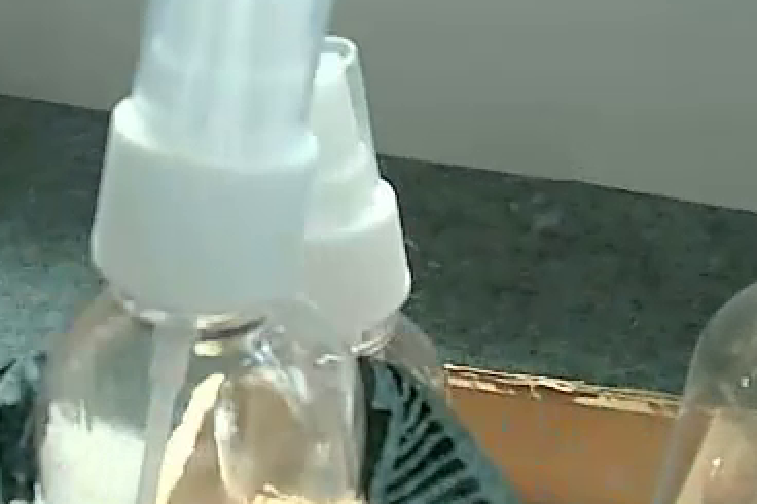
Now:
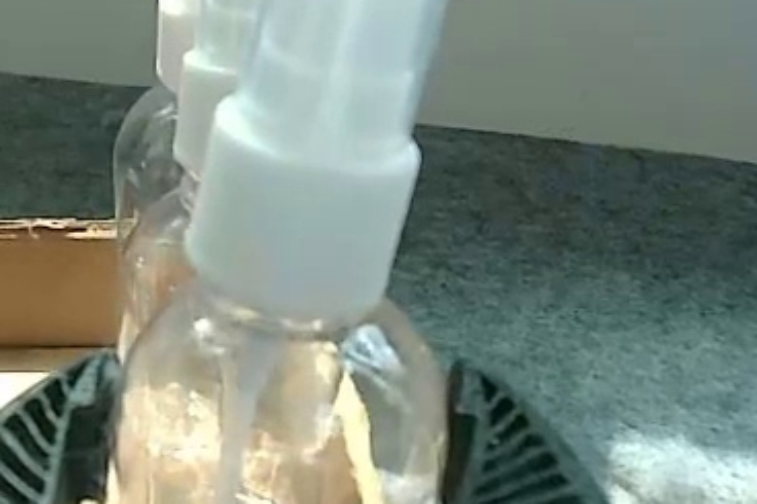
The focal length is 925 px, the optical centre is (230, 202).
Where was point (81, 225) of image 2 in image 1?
[588, 390]
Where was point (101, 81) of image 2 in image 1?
[524, 165]
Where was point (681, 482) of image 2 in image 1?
out of view
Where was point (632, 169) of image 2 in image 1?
out of view
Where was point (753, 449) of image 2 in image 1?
out of view
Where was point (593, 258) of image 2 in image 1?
out of view
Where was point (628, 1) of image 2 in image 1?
out of view
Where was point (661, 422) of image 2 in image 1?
out of view
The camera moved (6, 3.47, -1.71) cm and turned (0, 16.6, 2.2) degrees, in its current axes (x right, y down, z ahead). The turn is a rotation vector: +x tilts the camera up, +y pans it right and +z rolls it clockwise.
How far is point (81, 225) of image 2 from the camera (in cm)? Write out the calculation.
Match in image 1: (588, 390)
Lens distortion: small
Corrected for the turn = (588, 390) rotated by (0, -16.6, -2.2) degrees = (310, 370)
Shift in x = 310 - 81 = 229 px
Pixels from centre = 310 - 230 = 80 px
Depth = (focal length * move right - pixels from centre * move ahead) / shift = (925 * 6 - 80 * (-1.71)) / 229 = (5550 - (-136.8)) / 229 = 5686.8 / 229 = 24.8 cm
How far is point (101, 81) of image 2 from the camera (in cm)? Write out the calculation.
Match in image 1: (524, 165)
Lens distortion: small
Corrected for the turn = (524, 165) rotated by (0, -16.6, -2.2) degrees = (245, 161)
Shift in x = 245 - 101 = 144 px
Pixels from centre = 245 - 230 = 15 px
Depth = (focal length * move right - pixels from centre * move ahead) / shift = (925 * 6 - 15 * (-1.71)) / 144 = (5550 - (-25.65)) / 144 = 5575.65 / 144 = 38.7 cm
